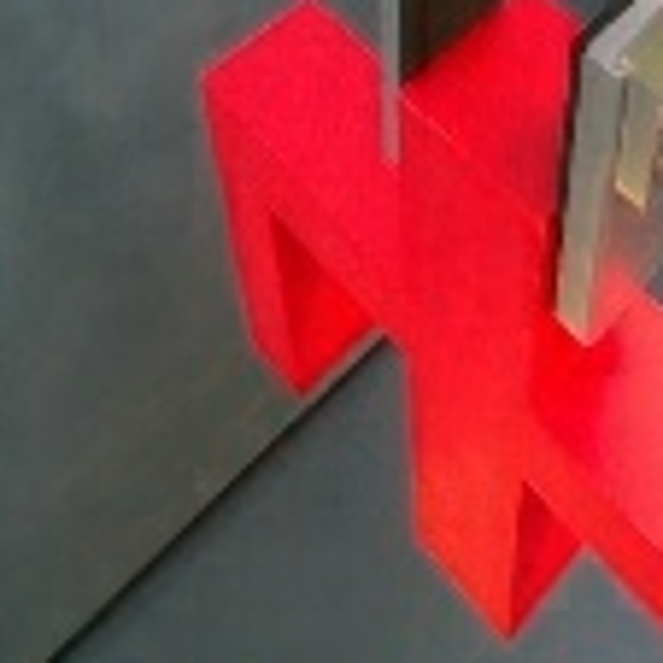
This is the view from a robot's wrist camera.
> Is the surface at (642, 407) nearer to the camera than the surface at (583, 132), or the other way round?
surface at (583, 132)
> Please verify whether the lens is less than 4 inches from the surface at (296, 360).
No
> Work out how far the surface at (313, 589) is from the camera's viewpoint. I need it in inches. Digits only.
16.1
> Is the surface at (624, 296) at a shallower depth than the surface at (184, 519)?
Yes
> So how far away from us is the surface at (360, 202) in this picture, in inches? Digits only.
7.3
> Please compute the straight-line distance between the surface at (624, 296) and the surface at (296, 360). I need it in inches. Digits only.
4.6
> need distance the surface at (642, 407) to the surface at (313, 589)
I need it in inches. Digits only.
10.8
